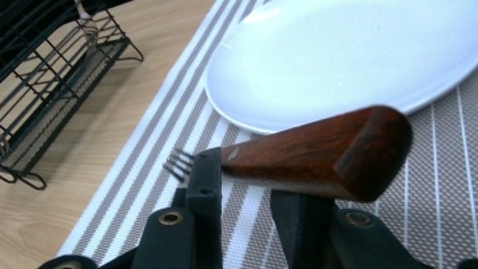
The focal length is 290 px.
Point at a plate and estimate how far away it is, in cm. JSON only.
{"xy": [362, 54], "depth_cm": 21.7}
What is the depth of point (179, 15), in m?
0.428
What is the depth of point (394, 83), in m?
0.186
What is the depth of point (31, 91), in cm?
49.3
